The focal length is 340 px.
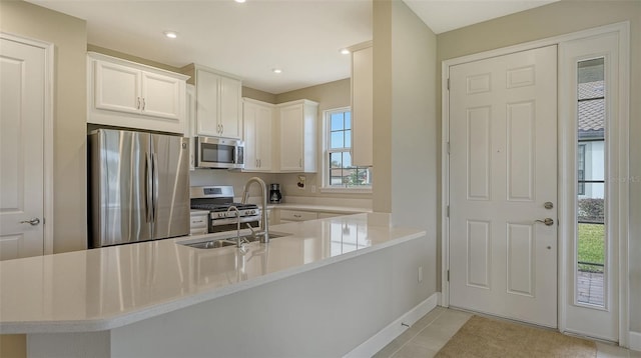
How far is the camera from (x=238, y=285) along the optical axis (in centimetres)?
116

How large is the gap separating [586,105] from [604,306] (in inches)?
60.5

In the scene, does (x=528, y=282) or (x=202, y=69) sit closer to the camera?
(x=528, y=282)

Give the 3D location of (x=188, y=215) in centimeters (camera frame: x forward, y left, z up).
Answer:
(362, 139, -39)

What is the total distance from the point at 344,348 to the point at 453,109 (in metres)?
2.34

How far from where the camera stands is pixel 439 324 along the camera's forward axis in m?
2.90

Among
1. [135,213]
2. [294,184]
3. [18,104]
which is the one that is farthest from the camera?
[294,184]

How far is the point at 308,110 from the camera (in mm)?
4898

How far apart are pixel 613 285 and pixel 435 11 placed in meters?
2.54

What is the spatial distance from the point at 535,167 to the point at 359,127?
1509 millimetres

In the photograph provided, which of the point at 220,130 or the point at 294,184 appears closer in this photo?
the point at 220,130

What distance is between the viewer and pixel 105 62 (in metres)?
3.17

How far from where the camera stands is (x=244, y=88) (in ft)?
16.5

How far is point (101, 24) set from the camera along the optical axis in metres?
3.07

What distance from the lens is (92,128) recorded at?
11.2 feet

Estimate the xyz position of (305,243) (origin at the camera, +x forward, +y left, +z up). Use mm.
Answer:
(1814, 77, -343)

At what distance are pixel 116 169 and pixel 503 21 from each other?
3.66 m

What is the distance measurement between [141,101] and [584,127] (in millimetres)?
3940

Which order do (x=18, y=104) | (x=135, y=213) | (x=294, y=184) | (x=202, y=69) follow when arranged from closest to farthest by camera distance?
(x=18, y=104), (x=135, y=213), (x=202, y=69), (x=294, y=184)

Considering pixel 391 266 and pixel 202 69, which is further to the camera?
pixel 202 69

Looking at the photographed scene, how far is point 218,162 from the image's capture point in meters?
4.26

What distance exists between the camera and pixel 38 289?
107 cm

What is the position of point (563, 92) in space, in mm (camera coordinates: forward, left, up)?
(2715, -1931, 689)
